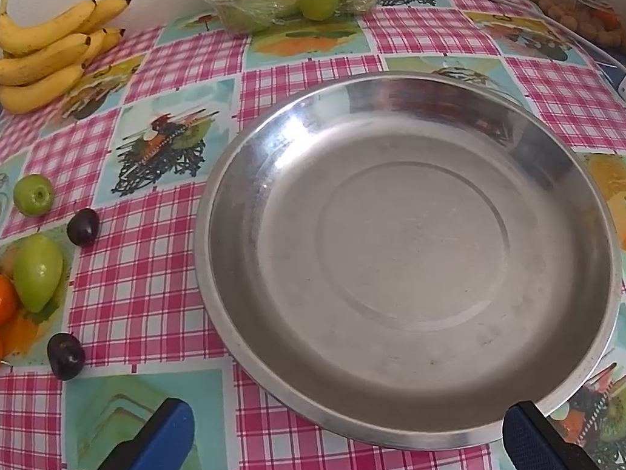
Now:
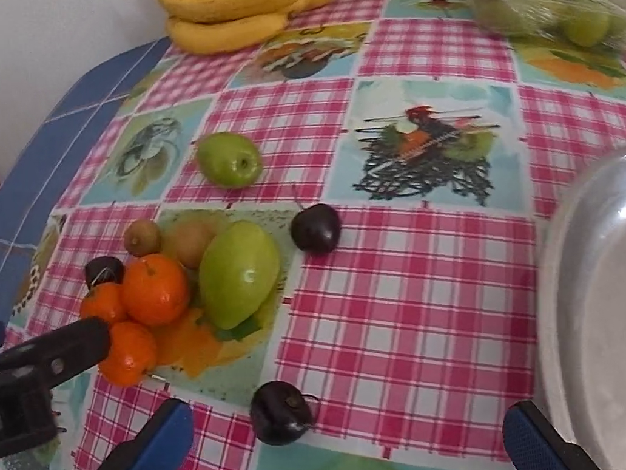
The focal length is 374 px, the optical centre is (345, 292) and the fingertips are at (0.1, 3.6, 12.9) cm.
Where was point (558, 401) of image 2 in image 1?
[215, 308]
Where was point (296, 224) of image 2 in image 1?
[70, 228]
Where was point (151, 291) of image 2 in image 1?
out of view
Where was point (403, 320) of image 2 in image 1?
[137, 273]
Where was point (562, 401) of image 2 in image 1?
[220, 308]
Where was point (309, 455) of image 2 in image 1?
[89, 384]
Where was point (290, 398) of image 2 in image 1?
[65, 342]
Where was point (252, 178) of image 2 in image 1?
[48, 205]
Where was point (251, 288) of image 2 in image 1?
[44, 278]
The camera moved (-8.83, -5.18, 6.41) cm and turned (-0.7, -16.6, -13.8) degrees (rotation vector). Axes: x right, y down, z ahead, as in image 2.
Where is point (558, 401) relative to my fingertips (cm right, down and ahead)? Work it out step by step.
In image 1: (215, 308)
Lens distortion: too large to triangulate
Estimated depth ≈ 11.5 cm
Right of the camera ≈ 7.7 cm
Down from the camera ≈ 3.9 cm
Offset = (right, down, depth) - fingertips = (7.7, 3.9, 11.5) - (0.1, 3.6, 12.9) = (7.6, 0.3, -1.4) cm
Is that point where the fingertips would close? no
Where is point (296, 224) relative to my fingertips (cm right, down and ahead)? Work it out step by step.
In image 1: (70, 228)
Lens distortion: too large to triangulate
Estimated depth ≈ 19.2 cm
Right of the camera = (x - centre x) · depth / focal length = (296 - 345) · 19.2 / 374 = -2.5 cm
Down from the camera = (y - centre y) · depth / focal length = (224 - 292) · 19.2 / 374 = -3.5 cm
Offset = (right, down, depth) - fingertips = (-2.5, -3.5, 19.2) - (0.1, 3.6, 12.9) = (-2.6, -7.1, 6.3) cm
Is that point where the fingertips would close? no
